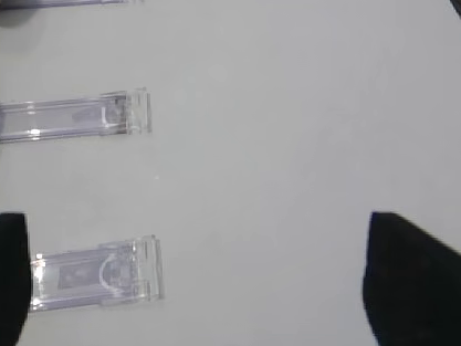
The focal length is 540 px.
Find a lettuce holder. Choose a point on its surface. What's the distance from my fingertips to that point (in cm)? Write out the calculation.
Where the fingertips would meet: pixel (196, 246), depth ≈ 12.2 cm
Lettuce holder: pixel (96, 274), depth ≈ 31.1 cm
Forward = object depth - fingertip depth = 31.1 - 12.2 = 18.9 cm
Right of the fingertips ≈ -5.8 cm
Down from the fingertips ≈ 5.5 cm
Total distance = √(forward² + right² + down²) = √(18.9² + (-5.8)² + 5.5²) = 20.5 cm
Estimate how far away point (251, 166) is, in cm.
35.9
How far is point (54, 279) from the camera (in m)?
0.309
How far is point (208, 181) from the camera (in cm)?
35.1
